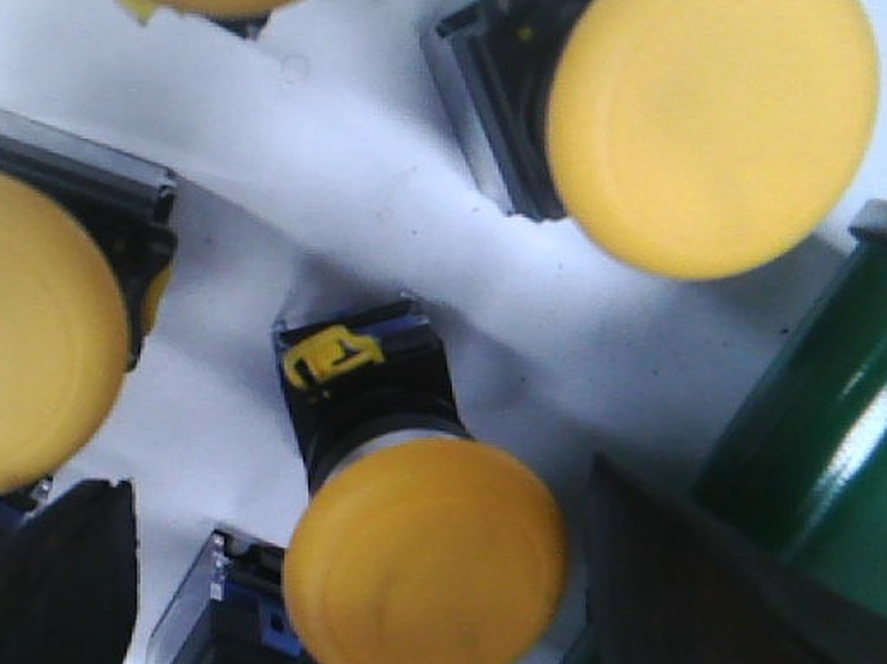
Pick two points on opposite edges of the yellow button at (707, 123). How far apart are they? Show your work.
Real span ≈ 3.7 cm
Edges: (547, 123), (872, 123)
Apparent span = 872 - 547 = 325 px
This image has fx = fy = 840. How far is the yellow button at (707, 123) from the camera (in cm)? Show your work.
Distance = focal length * real span / apparent span = 840 * 3.7 / 325 = 9.6 cm
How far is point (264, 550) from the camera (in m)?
0.188
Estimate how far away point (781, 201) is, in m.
0.099
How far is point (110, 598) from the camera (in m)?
0.107
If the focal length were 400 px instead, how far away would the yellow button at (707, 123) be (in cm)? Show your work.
Distance = focal length * real span / apparent span = 400 * 3.7 / 325 = 4.6 cm
